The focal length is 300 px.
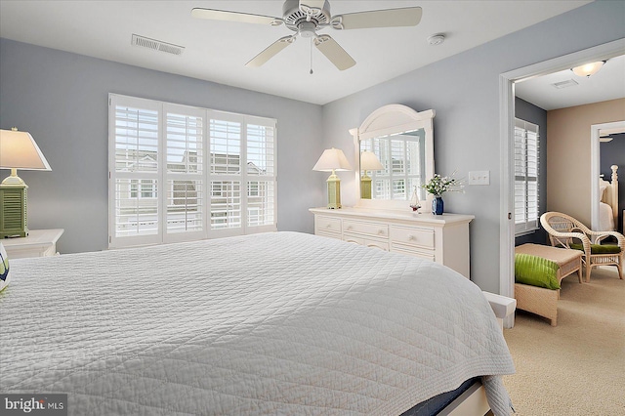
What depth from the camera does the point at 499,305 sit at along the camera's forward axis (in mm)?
1308

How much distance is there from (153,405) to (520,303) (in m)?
3.23

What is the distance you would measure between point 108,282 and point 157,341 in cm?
60

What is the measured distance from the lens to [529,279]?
111 inches

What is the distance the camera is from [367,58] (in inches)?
118

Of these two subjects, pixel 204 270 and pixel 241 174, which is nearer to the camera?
pixel 204 270

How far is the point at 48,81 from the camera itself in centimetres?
274

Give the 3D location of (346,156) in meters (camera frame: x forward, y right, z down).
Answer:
(4.22, 0.48, -0.73)

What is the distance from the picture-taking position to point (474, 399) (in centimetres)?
117

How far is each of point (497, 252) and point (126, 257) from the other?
113 inches

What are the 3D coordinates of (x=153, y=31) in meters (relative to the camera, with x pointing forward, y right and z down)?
(2.48, -1.32, -1.47)

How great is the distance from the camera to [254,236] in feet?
6.94

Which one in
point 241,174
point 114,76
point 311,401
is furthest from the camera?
point 241,174

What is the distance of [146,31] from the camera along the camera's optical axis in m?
2.47

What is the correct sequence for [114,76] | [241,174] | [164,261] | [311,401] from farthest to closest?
[241,174], [114,76], [164,261], [311,401]

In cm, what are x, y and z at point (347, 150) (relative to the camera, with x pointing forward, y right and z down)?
(421, 49, -81)

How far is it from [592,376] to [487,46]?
2.69m

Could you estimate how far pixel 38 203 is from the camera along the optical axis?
272 cm

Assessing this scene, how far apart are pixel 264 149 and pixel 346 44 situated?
1.77 metres

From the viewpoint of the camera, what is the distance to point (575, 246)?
4.21 m

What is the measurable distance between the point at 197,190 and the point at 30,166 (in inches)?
58.8

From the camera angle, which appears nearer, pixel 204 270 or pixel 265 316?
pixel 265 316

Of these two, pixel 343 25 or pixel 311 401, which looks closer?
pixel 311 401
